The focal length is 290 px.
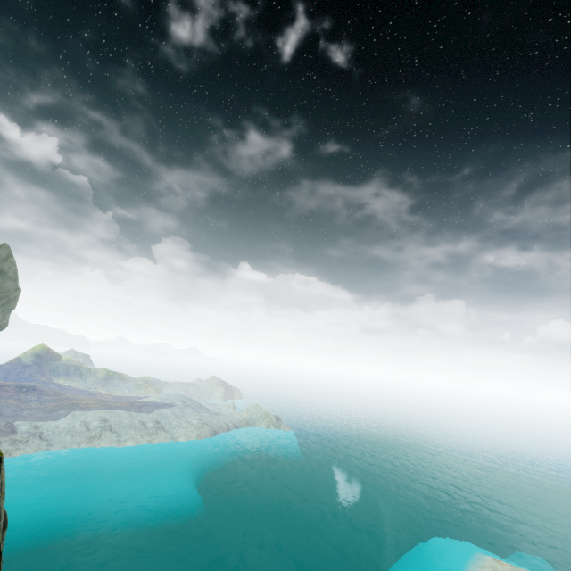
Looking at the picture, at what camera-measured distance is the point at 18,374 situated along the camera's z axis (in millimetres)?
54812

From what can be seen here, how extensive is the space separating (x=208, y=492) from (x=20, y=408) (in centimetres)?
2870

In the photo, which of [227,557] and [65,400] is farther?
[65,400]

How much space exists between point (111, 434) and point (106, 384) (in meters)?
29.5

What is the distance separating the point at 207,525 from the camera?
32625mm

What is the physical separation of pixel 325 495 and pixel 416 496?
2268 centimetres

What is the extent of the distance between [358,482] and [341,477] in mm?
3765

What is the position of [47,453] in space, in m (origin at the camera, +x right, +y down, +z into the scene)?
(-28.26, 19.99, 33.94)

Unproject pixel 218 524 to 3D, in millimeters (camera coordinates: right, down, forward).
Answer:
(-9224, 32680, 39094)

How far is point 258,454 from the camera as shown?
56.0 meters

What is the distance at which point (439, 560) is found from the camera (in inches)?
938

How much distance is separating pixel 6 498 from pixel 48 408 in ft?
58.1

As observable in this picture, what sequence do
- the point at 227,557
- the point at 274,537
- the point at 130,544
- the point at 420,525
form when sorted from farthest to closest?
the point at 420,525 > the point at 274,537 > the point at 227,557 > the point at 130,544

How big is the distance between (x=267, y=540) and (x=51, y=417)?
33.8 meters

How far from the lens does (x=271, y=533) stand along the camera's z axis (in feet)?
131

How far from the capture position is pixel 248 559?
34000 mm

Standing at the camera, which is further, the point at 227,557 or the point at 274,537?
the point at 274,537

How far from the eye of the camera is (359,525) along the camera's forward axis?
1732 inches

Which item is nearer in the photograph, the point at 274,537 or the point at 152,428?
the point at 274,537

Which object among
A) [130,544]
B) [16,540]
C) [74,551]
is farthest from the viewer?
[130,544]

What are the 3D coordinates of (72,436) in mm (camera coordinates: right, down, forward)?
(-27809, 19764, 37312)

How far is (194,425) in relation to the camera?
48.9m

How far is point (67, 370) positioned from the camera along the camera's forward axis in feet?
206
